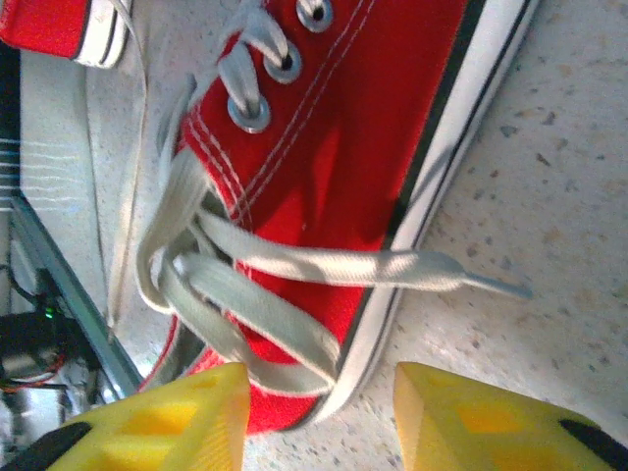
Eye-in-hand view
Along the approach axis, how far is the central shoe @ (315,152) ahead of the jaws?
A: 0.3 centimetres B: 2.5 centimetres C: 0.6 centimetres D: 1.2 centimetres
B
Could you tell me the side and height adjustment to line the gripper up with the central shoe @ (315,152)?
A: left: 0.1 centimetres, up: 5.0 centimetres B: left: 0.1 centimetres, down: 5.0 centimetres
A
Would you say the white sole @ (101,49) is less than 14 centimetres from the gripper's fingertips?
A: Yes B: No
B
